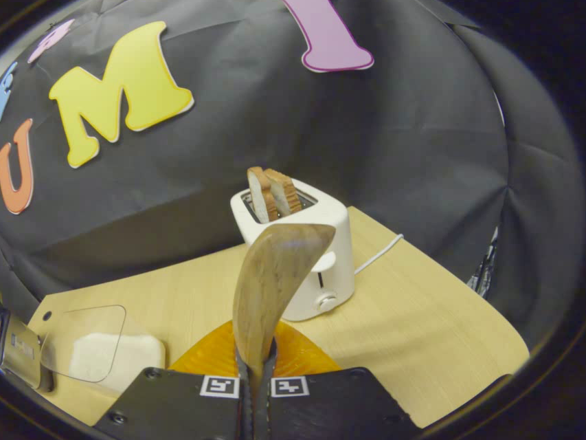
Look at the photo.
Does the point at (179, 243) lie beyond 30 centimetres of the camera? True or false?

true

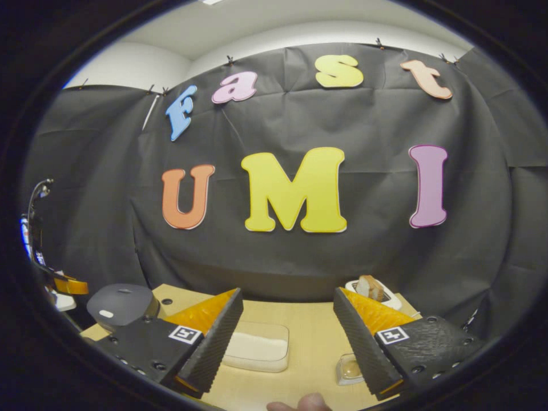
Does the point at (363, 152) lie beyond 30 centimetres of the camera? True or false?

true

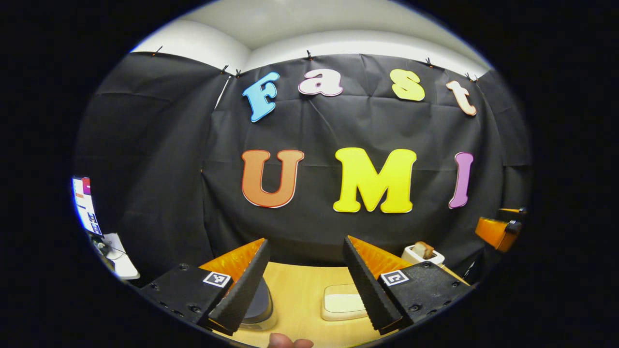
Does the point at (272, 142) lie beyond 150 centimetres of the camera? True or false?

false

